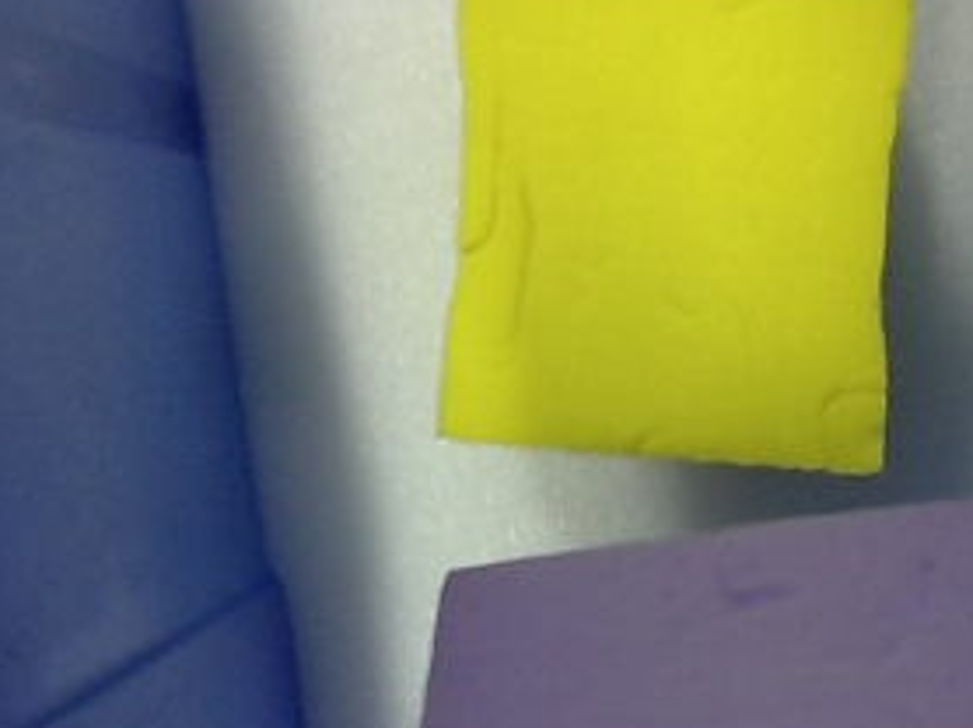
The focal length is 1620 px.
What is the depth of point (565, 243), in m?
0.208
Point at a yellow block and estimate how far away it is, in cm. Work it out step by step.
Location: (680, 138)
Edges: (462, 207), (882, 228)
Span in the image = sqrt((882 - 462)^2 + (228 - 207)^2) = 421 px
Actual span: about 5.4 cm
Depth = focal length * actual span / span in the image = 1620 * 5.4 / 421 = 20.8 cm
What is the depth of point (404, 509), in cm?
27.3
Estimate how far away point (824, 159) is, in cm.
20.4
